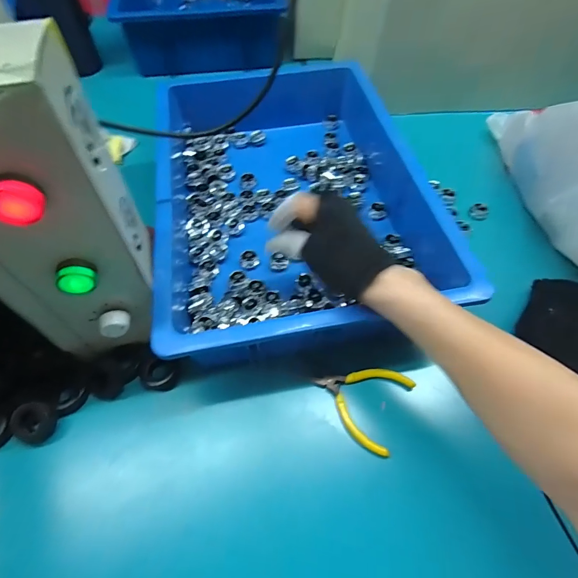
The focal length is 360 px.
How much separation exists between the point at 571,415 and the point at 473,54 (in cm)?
73.6

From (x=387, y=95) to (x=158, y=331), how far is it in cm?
76.9

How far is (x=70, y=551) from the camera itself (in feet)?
1.323

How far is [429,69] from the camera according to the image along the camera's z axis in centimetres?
75.7

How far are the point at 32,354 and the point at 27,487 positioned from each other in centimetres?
13.9

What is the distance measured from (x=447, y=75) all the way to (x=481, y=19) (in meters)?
0.100

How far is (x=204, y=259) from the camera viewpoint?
0.445m

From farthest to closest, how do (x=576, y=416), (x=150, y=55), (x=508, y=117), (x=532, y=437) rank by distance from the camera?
(x=150, y=55) → (x=508, y=117) → (x=532, y=437) → (x=576, y=416)

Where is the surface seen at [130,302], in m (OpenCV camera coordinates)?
(-0.146, 0.013, 0.332)

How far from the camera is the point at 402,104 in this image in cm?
80.8

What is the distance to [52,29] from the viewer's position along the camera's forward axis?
21.2cm

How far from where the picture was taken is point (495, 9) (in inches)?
25.68

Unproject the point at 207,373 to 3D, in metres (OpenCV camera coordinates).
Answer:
(-0.085, 0.089, 0.379)

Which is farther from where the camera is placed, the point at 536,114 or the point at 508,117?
the point at 508,117

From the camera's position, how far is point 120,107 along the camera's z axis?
64.4cm

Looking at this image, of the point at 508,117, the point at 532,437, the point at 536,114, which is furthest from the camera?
the point at 508,117

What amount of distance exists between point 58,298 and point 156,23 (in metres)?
0.595

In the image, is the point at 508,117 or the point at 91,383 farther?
the point at 508,117

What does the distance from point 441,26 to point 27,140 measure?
0.809m

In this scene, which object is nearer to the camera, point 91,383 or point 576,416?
point 576,416

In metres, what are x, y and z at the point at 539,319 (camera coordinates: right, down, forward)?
(0.260, 0.032, 0.374)

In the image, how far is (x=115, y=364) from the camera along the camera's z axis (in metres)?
0.374

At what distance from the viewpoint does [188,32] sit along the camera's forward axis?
0.677m
